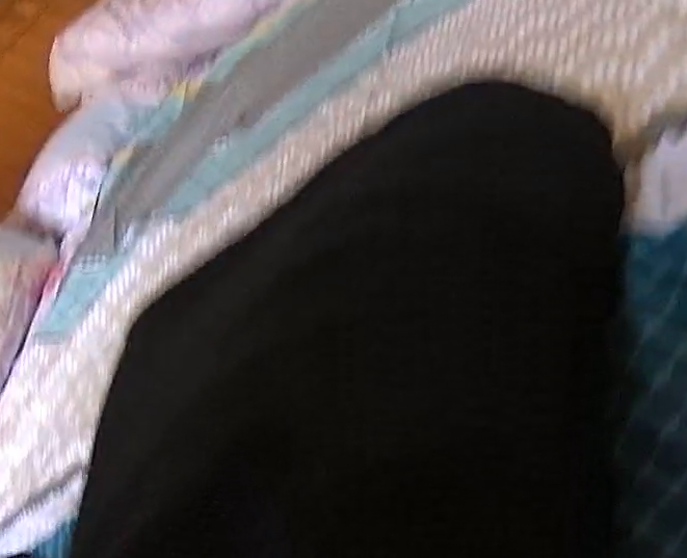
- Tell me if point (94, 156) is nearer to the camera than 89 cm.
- Nope.
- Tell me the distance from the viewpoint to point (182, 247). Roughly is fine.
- 73 cm.
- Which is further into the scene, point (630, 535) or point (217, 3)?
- Point (217, 3).
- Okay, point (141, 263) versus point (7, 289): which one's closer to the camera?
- Point (141, 263).
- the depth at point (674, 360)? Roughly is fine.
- 18 cm.
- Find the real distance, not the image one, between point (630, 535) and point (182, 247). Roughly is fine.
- 61 cm.
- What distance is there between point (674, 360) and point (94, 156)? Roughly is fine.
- 121 cm.
